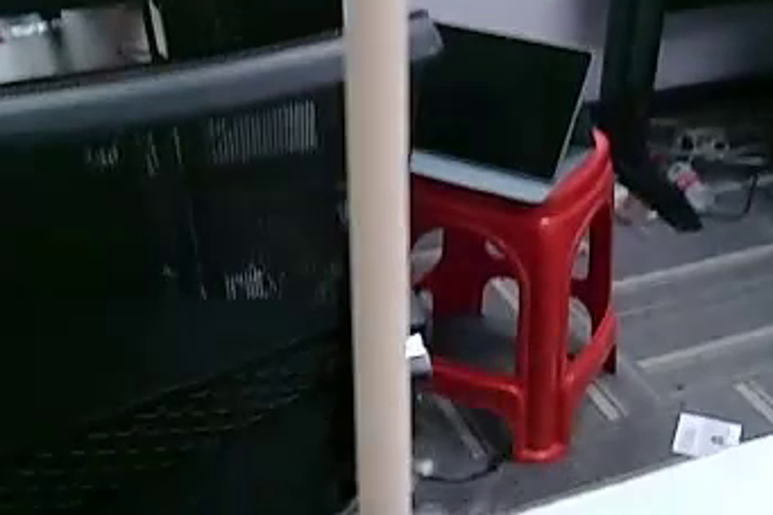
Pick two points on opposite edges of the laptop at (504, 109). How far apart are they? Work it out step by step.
Real size ≈ 20.3 cm
Edge pixels: (489, 191), (518, 40)
Apparent size = √((518 − 489)² + (191 − 40)²) = 154 px
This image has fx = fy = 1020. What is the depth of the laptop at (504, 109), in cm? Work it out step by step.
Distance from the camera = focal length × real size ÷ apparent size = 1020 × 20.3 ÷ 154 = 134.5 cm
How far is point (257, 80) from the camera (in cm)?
54.3
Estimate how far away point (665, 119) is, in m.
2.496
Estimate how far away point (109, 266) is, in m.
0.587
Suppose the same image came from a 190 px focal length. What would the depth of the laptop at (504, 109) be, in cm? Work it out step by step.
Distance from the camera = focal length × real size ÷ apparent size = 190 × 20.3 ÷ 154 = 25.0 cm
